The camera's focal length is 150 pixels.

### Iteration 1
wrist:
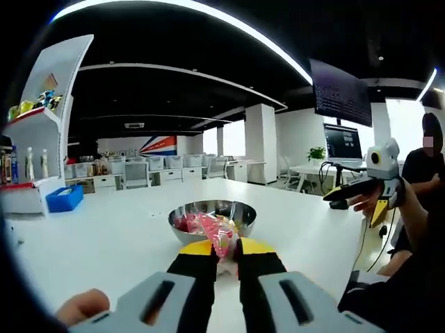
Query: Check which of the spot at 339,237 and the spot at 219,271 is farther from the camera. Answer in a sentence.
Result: Of the spot at 339,237 and the spot at 219,271, the one farther from the camera is the spot at 339,237.
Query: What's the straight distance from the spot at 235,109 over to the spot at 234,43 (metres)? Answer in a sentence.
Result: Going straight from the spot at 235,109 to the spot at 234,43 covers 3.32 m.
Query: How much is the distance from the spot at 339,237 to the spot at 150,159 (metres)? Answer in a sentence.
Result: The segment joining the spot at 339,237 and the spot at 150,159 has a length of 2.43 m.
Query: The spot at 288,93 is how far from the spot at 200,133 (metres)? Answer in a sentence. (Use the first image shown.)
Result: Taking depth into account, the spot at 200,133 and the spot at 288,93 are 4.42 m apart.
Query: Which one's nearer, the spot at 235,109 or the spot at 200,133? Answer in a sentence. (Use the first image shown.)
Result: Between the spot at 235,109 and the spot at 200,133, the one closer to the camera is the spot at 235,109.

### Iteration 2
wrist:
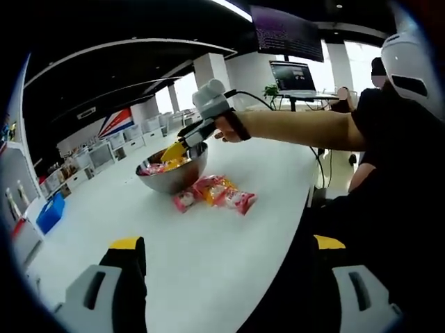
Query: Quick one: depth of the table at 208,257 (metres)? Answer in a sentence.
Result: The table at 208,257 appears at a camera distance of 0.19 m.
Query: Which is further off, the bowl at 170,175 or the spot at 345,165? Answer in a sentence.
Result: For the bowl at 170,175 versus the spot at 345,165, the deeper object is the spot at 345,165.
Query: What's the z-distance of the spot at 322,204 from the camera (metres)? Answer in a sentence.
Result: The estimated depth of the spot at 322,204 from the camera is 0.35 m.

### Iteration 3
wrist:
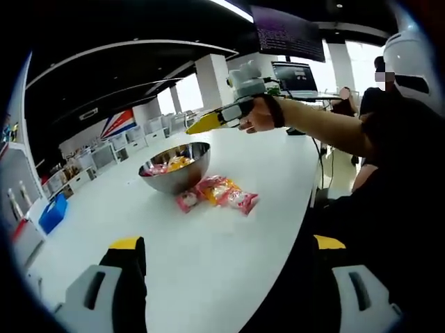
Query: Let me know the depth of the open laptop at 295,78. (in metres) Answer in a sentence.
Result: Looking through the camera, the open laptop at 295,78 is about 0.76 m away.
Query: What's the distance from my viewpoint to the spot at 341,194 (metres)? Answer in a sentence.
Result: From where the picture was taken, the spot at 341,194 is about 0.33 m away.

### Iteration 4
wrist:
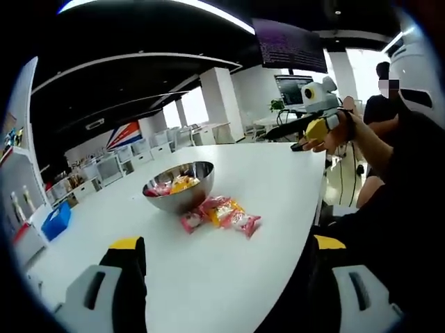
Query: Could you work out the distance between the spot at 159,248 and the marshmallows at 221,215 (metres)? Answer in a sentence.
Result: Measured point to point, the spot at 159,248 and the marshmallows at 221,215 are 0.15 m apart.

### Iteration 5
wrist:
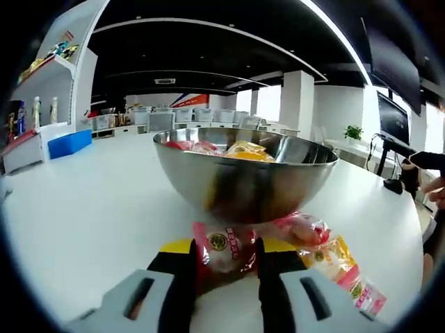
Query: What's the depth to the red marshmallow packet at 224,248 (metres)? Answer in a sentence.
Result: From where the picture was taken, the red marshmallow packet at 224,248 is about 0.09 m away.
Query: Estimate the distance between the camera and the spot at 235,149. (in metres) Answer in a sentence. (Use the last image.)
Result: The image puts the spot at 235,149 at a depth of 0.16 m.
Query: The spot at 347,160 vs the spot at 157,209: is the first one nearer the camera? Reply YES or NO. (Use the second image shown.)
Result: NO.
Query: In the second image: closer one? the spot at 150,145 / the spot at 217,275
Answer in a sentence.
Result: For the spot at 150,145 versus the spot at 217,275, closer to the camera is the spot at 217,275.
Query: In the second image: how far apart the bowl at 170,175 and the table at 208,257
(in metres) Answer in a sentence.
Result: The vector from the bowl at 170,175 to the table at 208,257 has a length of 0.17 m.
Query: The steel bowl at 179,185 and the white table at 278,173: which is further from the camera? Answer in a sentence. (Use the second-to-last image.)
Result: Of the steel bowl at 179,185 and the white table at 278,173, the one sitting further away is the white table.
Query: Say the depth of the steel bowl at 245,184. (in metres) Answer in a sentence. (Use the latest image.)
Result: The steel bowl at 245,184 has a depth from the camera of 0.08 m.
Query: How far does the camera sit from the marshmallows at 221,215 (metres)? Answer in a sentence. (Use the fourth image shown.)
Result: The camera sees the marshmallows at 221,215 at a depth of 0.29 m.
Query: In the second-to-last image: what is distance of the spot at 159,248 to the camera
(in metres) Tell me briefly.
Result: The depth of the spot at 159,248 is 0.25 m.
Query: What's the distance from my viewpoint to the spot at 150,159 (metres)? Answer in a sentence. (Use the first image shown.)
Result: Relative to the camera, the spot at 150,159 sits at a depth of 2.12 m.
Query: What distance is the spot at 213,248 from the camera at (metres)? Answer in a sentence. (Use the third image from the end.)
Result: The spot at 213,248 has a depth from the camera of 0.20 m.
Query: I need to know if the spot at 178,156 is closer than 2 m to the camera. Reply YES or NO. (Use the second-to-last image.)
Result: YES.
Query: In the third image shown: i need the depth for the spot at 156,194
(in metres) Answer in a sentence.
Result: The distance between the camera and the spot at 156,194 comes out to 0.38 m.
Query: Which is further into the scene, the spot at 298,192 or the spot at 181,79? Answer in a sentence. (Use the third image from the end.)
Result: Of the spot at 298,192 and the spot at 181,79, the one with the larger depth is the spot at 181,79.
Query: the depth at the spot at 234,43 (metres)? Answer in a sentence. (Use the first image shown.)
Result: Along the camera's viewing axis, the spot at 234,43 is 1.77 m out.
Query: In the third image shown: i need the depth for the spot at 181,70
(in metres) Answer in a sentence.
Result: Relative to the camera, the spot at 181,70 sits at a depth of 4.27 m.
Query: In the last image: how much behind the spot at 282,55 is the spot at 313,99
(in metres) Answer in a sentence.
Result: From the camera, the spot at 313,99 is more distant than the spot at 282,55 by 0.80 m.
